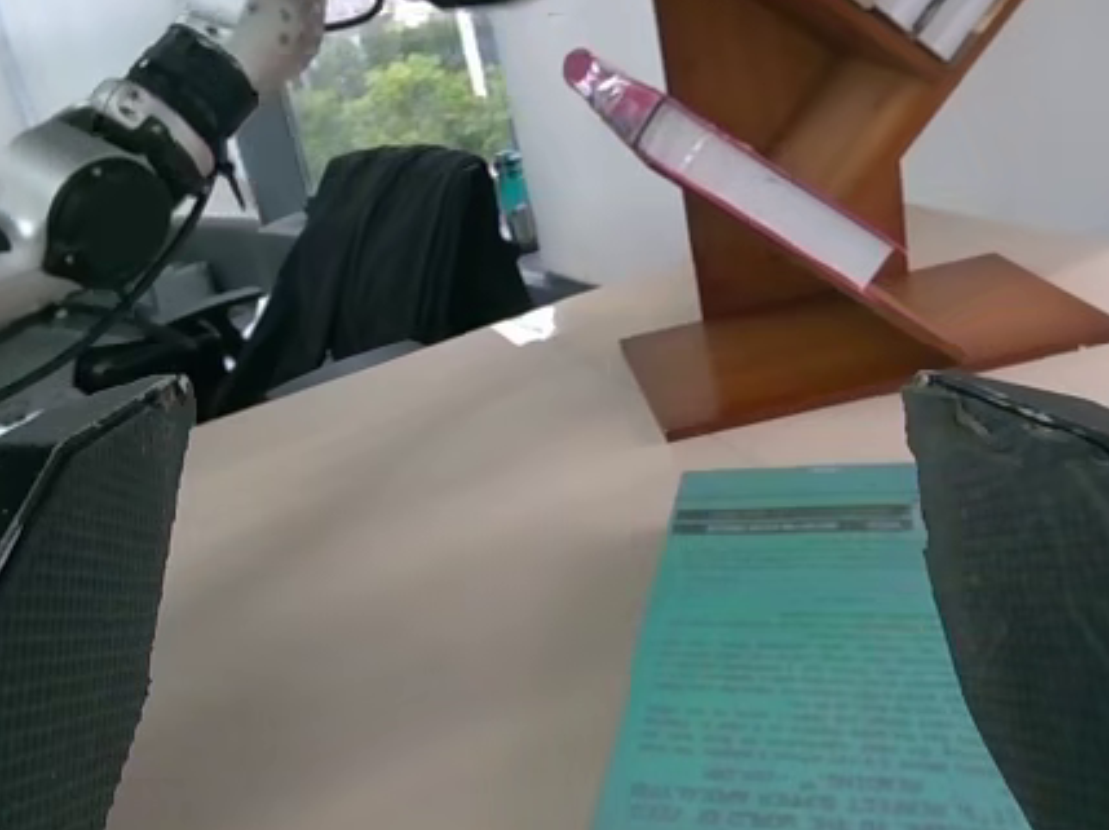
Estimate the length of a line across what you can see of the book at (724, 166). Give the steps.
Physical span ≈ 3.1 cm
Endpoints: (705, 197), (740, 143)
Apparent span = √((740 - 705)² + (197 - 143)²) = 64 px
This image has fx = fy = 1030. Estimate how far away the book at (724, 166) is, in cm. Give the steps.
Distance = focal length · physical span / apparent span = 1030 · 3.1 / 64 = 49.9 cm
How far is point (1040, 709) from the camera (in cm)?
7.7
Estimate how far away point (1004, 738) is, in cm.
8.3
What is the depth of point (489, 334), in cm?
84.2
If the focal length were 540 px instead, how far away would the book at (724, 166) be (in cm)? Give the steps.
Distance = focal length · physical span / apparent span = 540 · 3.1 / 64 = 26.2 cm
